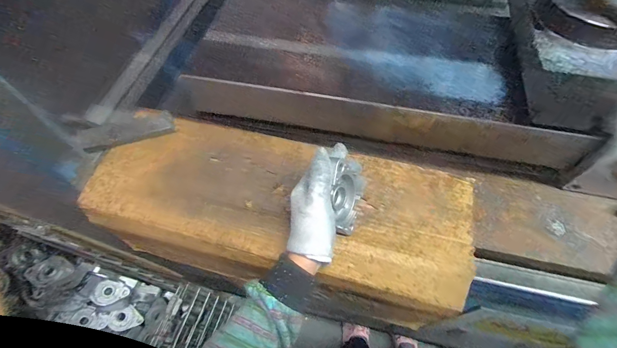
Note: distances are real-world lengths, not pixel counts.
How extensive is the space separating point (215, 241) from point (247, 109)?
8.53 inches

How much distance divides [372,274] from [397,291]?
0.116ft

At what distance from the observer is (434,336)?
0.93 meters

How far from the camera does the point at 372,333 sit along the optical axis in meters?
0.99

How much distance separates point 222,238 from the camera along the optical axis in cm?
41.5

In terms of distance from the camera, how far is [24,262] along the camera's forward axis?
679 mm

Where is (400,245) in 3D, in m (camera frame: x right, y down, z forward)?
(0.115, 0.089, 0.388)

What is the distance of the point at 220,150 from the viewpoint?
1.583ft

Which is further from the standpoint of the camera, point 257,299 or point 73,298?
point 73,298

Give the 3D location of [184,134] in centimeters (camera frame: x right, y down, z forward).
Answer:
(-19.3, -6.1, 48.5)

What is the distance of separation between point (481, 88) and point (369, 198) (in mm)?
201

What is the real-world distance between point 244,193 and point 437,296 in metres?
0.28

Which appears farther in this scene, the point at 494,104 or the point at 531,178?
the point at 531,178

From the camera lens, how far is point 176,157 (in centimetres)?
48.1

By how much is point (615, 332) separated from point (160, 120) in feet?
1.78

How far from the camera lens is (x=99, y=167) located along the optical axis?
18.22 inches

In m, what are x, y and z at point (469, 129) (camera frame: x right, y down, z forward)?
(0.201, -0.055, 0.389)

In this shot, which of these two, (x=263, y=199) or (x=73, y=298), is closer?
(x=263, y=199)

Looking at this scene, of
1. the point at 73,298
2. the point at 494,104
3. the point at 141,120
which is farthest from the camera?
the point at 73,298

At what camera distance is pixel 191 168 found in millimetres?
480

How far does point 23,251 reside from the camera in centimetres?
67.3

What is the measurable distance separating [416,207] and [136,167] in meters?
0.41

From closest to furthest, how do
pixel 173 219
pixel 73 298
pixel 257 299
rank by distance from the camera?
1. pixel 257 299
2. pixel 173 219
3. pixel 73 298
